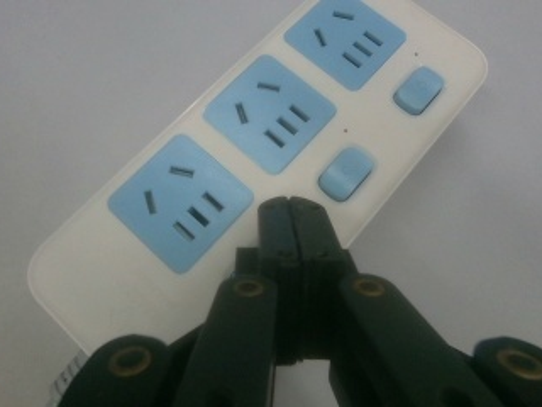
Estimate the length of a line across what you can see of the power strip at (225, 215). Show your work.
Actual size ≈ 16.4 cm
Opposite edges: (83, 347), (436, 20)
Size in the image = √((436 − 83)² + (347 − 20)²) = 481 px
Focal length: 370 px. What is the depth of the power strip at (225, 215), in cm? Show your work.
Depth = focal length × actual size ÷ size in the image = 370 × 16.4 ÷ 481 = 12.6 cm
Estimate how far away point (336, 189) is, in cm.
11.7
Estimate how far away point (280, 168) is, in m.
0.12
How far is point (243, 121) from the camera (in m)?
0.12
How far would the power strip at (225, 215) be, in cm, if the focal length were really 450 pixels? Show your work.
Depth = focal length × actual size ÷ size in the image = 450 × 16.4 ÷ 481 = 15.3 cm
